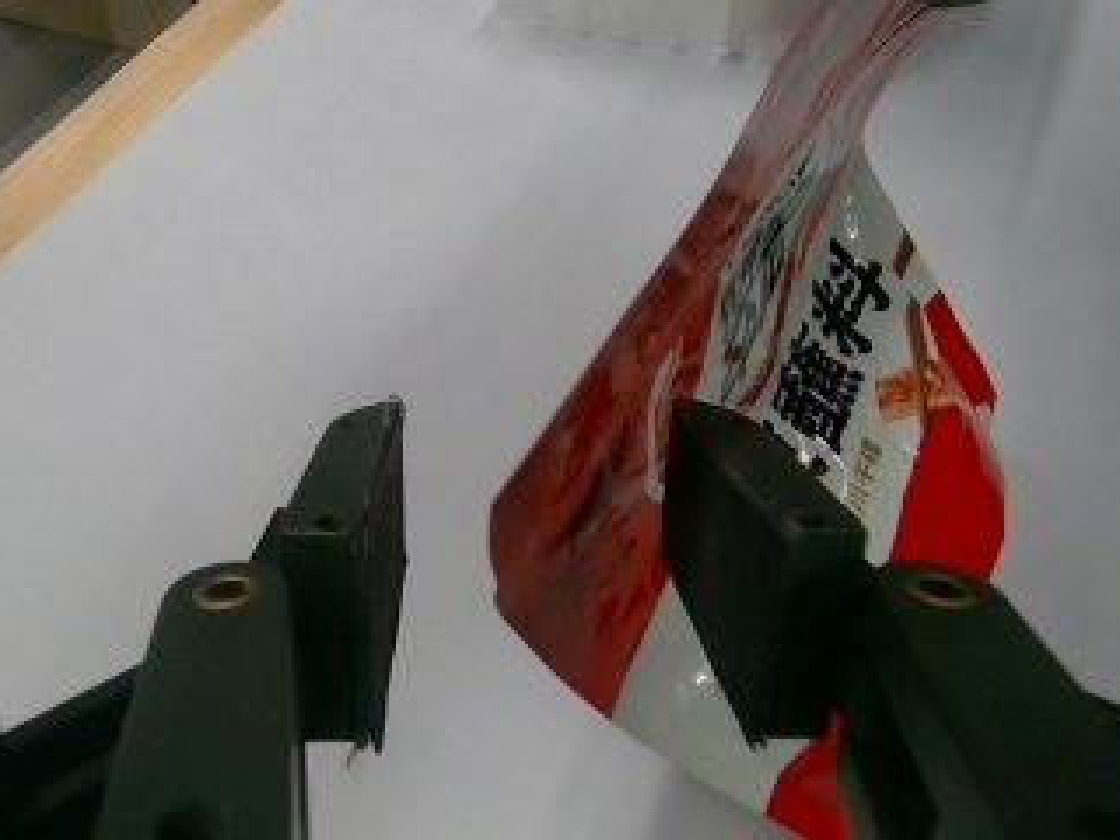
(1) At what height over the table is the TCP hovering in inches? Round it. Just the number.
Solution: 5
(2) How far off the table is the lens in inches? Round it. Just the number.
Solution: 9
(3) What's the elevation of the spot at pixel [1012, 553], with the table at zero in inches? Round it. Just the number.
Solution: 0
